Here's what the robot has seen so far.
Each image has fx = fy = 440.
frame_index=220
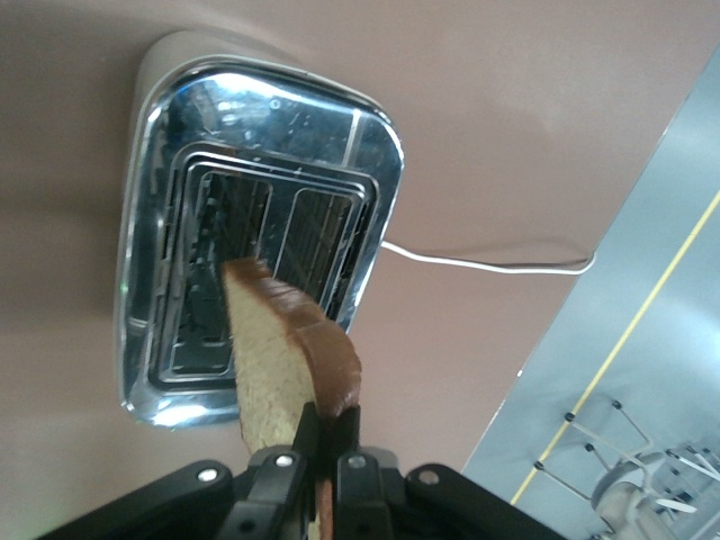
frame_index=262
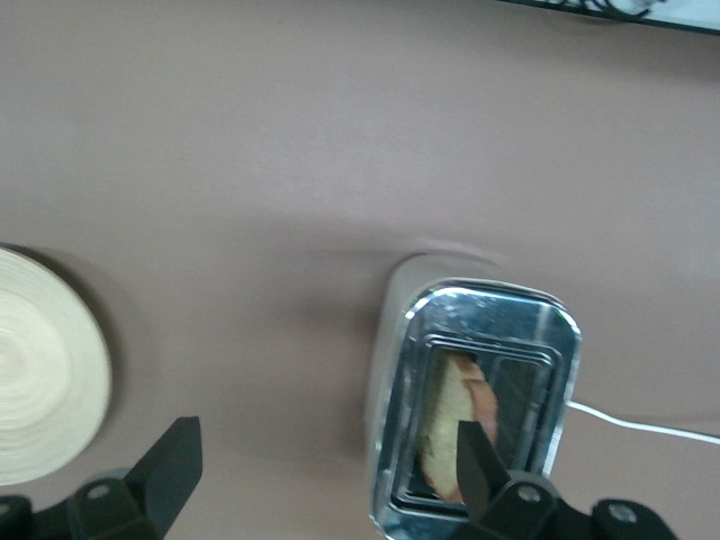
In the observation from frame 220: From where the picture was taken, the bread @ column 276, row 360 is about 18.2 cm away.
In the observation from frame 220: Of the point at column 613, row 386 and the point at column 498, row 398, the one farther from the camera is the point at column 613, row 386.
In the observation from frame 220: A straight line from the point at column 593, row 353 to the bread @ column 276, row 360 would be 279.5 cm long.
